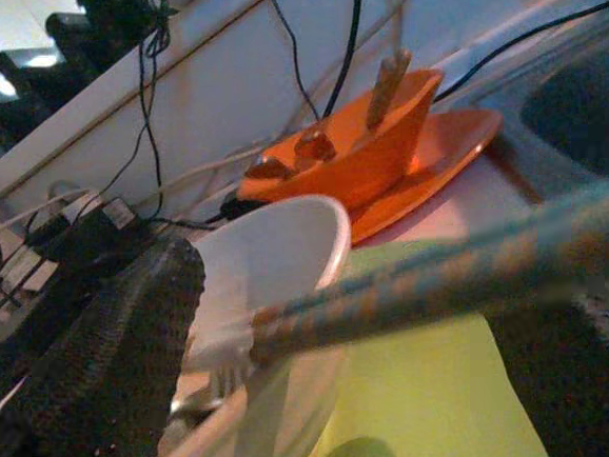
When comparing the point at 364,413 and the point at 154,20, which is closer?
the point at 364,413

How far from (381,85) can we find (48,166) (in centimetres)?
55.1

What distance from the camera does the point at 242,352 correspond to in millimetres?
98

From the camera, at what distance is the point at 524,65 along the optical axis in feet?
1.307

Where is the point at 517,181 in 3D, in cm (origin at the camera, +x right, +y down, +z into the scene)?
(12.0, -2.7, 24.0)

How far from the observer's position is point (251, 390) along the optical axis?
3.51 inches

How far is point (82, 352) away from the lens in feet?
0.206

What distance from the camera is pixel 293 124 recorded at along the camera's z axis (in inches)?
19.57

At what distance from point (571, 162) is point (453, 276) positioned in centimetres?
19.9

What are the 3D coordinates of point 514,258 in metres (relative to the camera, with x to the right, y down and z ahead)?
(0.034, 0.005, 0.069)

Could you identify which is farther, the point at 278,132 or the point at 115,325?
the point at 278,132

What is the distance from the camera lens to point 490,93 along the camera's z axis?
1.282 feet

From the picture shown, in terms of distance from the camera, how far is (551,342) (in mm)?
67

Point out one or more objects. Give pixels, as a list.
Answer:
- thin patterned handle (459, 262)

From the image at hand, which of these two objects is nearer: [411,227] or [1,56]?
[411,227]

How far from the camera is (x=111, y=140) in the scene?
21.88 inches

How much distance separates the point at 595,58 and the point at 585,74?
15 mm

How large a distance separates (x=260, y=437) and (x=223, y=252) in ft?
0.388
